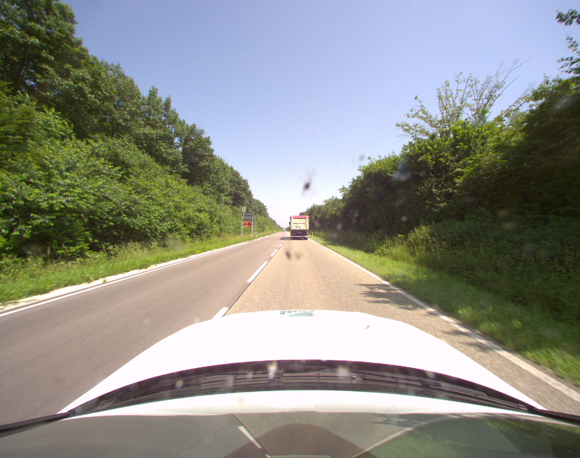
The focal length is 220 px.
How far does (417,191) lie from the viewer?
41.4 ft

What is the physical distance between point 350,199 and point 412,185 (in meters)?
11.7

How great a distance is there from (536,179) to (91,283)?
1398 centimetres

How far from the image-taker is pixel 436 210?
36.0ft

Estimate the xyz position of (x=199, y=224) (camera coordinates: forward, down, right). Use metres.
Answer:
(23.06, -0.34, -10.00)

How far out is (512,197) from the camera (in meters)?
7.94

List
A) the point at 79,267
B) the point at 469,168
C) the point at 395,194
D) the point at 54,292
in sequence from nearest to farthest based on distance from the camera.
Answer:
the point at 54,292
the point at 79,267
the point at 469,168
the point at 395,194

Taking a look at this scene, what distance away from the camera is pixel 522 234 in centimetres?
599

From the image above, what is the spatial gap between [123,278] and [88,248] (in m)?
6.36

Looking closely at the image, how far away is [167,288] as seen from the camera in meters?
5.64

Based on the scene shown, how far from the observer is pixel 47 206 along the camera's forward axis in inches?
315

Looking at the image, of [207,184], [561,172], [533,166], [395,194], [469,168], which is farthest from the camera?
[207,184]

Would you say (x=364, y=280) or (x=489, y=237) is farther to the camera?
(x=489, y=237)

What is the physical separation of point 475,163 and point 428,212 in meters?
3.77

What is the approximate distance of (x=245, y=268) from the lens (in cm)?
851

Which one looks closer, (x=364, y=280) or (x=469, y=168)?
(x=364, y=280)

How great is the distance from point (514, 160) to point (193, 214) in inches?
880

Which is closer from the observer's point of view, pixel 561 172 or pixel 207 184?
pixel 561 172

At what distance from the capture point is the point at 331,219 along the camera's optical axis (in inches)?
1521

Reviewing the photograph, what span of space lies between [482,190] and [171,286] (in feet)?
37.3

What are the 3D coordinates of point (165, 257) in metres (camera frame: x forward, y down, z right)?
(10.53, 1.44, -6.25)

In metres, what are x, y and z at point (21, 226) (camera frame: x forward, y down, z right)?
(7.71, -0.03, -9.68)

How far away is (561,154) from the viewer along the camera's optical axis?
6.14 m
